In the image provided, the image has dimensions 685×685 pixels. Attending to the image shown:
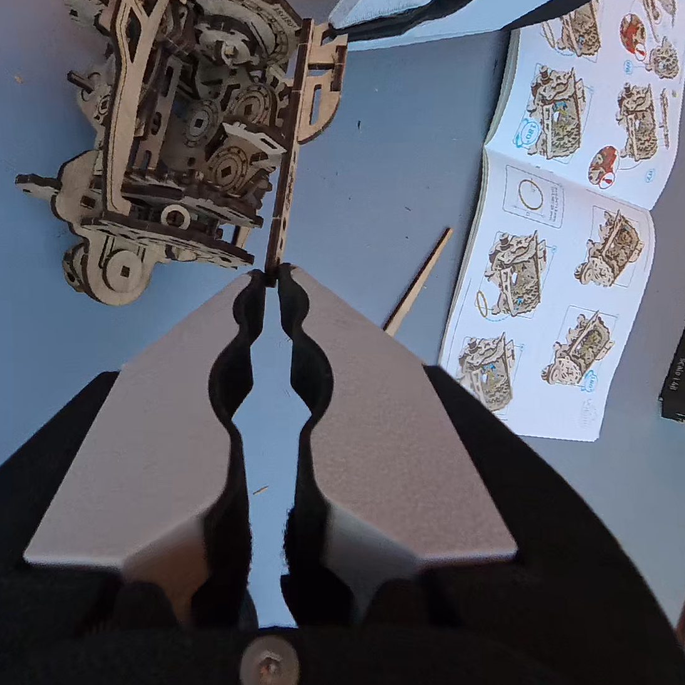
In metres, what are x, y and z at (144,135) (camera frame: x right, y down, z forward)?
(-0.064, -0.065, 0.147)

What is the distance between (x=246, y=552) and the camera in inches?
9.47

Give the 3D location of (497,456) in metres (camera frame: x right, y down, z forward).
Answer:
(0.022, 0.017, 0.083)

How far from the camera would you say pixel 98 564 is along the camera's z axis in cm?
6.1

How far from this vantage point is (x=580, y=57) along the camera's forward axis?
28.8cm

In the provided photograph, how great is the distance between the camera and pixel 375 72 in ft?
0.776

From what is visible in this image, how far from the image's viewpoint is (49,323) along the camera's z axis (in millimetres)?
183

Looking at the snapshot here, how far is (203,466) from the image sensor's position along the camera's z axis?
0.248 ft

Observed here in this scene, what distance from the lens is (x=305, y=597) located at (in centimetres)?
26.2

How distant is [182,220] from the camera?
5.51 inches

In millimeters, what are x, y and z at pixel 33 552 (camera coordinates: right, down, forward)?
(-40, 27, 61)

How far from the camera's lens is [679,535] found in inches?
16.76

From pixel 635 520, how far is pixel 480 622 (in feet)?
1.288
